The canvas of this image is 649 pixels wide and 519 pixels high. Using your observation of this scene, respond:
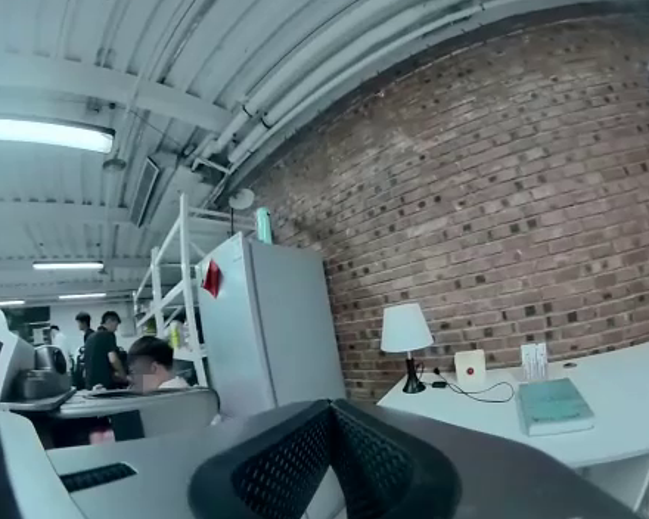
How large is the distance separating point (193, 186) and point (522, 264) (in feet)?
7.694

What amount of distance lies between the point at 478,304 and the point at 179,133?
2.330m

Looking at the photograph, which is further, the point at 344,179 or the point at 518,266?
the point at 344,179

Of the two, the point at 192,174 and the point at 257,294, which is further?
the point at 192,174

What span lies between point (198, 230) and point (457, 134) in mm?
1522

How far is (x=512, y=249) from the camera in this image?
71.6cm

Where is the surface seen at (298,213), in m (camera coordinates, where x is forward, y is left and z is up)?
(1.448, 0.168, 0.302)

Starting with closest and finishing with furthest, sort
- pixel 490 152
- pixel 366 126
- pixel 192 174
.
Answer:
pixel 490 152 → pixel 366 126 → pixel 192 174

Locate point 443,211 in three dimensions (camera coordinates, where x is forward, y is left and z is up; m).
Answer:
(0.902, -0.515, 0.221)

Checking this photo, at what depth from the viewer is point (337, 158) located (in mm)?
1281

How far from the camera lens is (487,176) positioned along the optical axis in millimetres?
787

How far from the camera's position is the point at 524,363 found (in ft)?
1.752

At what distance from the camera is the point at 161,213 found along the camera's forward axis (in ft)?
6.809

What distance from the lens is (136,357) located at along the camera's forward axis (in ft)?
2.512

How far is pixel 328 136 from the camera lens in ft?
4.384

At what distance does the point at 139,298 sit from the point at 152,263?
150.8 cm

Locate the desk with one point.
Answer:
(634,403)

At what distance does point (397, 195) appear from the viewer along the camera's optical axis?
3.413ft
